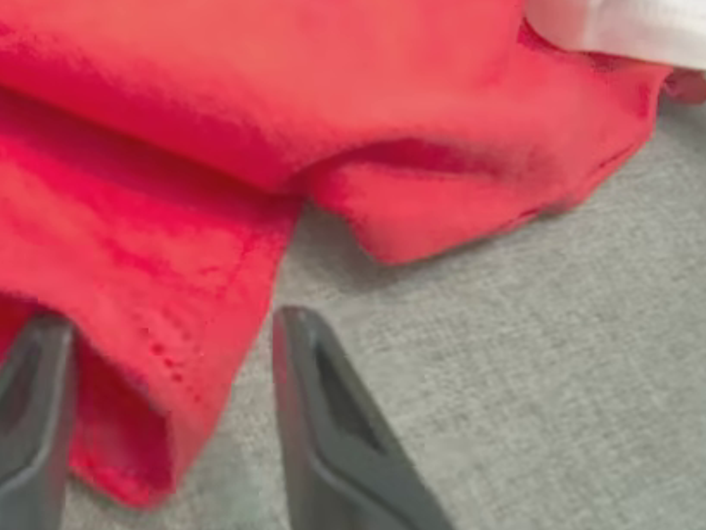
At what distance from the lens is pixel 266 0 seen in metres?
0.152

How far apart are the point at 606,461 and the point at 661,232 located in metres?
0.073

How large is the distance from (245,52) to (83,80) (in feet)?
0.093

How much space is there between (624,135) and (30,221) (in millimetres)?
147

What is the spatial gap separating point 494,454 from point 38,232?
0.274 ft

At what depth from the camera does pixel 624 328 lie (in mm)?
188

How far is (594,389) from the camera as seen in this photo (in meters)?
0.172

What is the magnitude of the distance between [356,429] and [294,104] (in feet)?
0.200

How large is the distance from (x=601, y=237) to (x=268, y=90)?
3.84 inches

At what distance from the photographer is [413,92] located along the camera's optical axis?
0.161 metres

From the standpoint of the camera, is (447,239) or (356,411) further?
(447,239)

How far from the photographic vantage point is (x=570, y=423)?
0.164m

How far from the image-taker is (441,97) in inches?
6.56

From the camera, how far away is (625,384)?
179 mm

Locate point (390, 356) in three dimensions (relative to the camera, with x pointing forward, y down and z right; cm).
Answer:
(14.8, 1.5, 0.6)

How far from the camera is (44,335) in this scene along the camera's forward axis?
0.302ft

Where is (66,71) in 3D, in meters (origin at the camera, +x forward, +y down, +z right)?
(0.121, -0.029, -0.042)

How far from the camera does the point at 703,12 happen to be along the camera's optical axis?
225 millimetres

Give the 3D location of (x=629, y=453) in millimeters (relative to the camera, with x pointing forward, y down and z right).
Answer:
(168, 34, 49)
